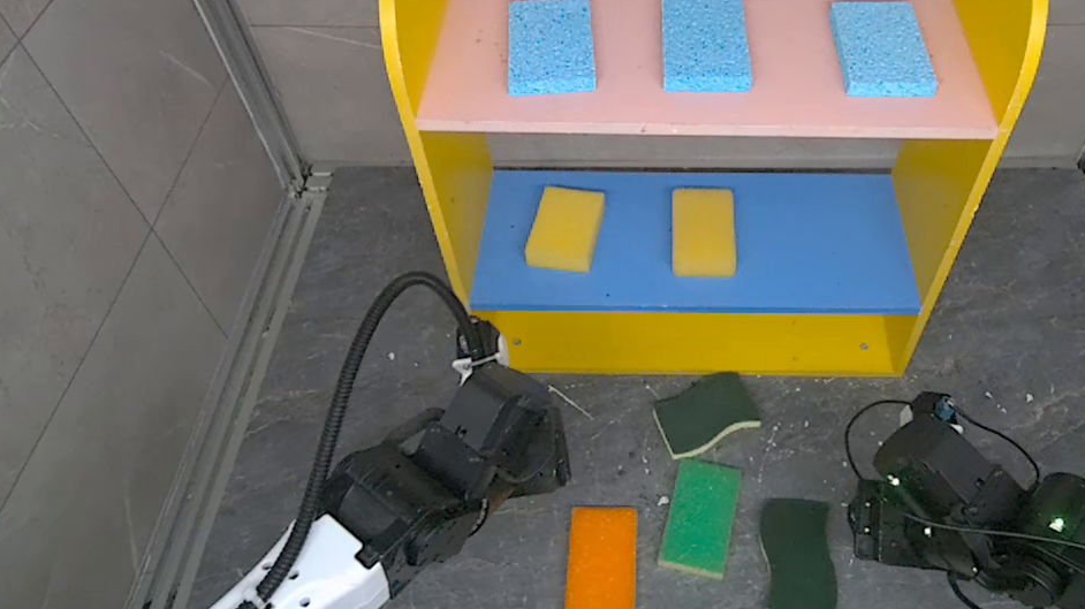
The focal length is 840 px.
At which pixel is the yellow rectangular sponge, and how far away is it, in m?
(704, 226), 0.949 m
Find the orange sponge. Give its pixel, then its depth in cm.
(601, 548), 86.2 cm
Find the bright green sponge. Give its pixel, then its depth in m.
(697, 532), 0.871 m
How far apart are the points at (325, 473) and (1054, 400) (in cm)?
82.7
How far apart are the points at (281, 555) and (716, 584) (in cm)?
49.1
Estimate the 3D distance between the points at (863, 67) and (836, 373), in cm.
41.7
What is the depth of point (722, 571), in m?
0.859
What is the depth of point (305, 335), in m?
1.053
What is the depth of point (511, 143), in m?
1.256
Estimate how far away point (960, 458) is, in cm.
60.4
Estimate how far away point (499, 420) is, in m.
0.576
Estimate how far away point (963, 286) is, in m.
1.097
